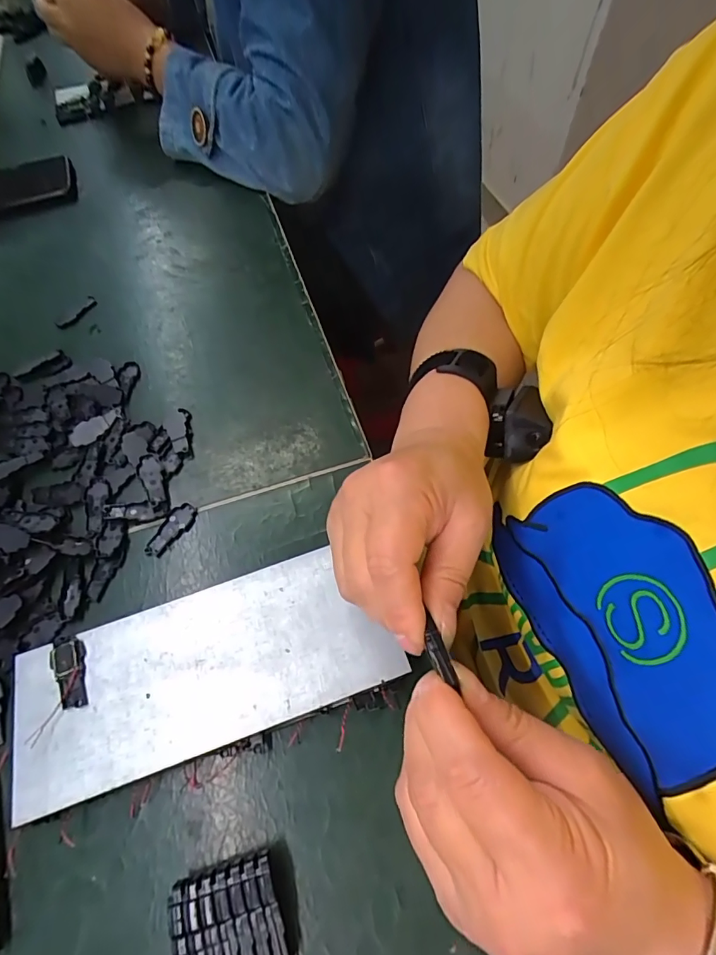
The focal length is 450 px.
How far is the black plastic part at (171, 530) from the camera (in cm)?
29.2
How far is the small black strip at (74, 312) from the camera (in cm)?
38.8
